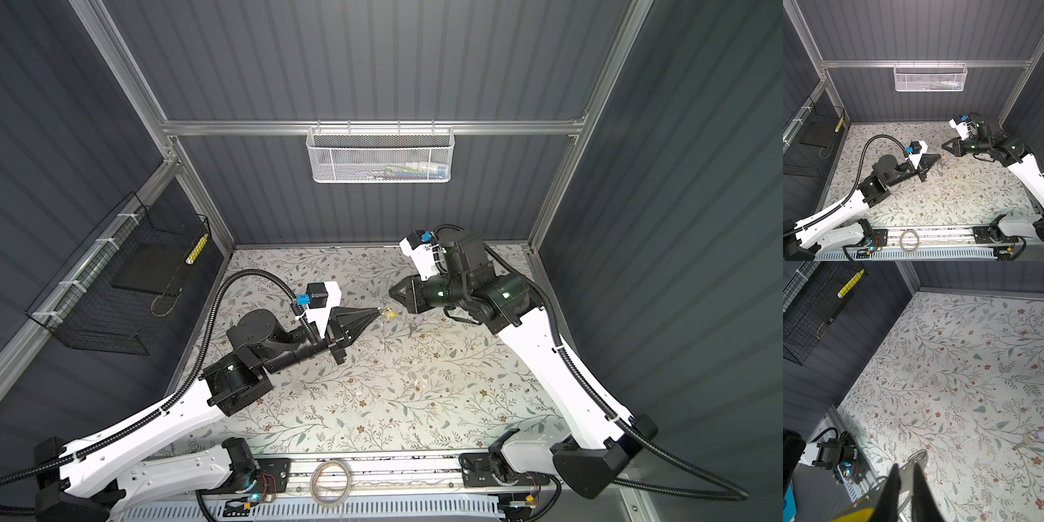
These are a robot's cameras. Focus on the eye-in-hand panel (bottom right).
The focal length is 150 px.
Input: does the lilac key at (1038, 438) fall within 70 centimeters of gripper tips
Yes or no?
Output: Yes
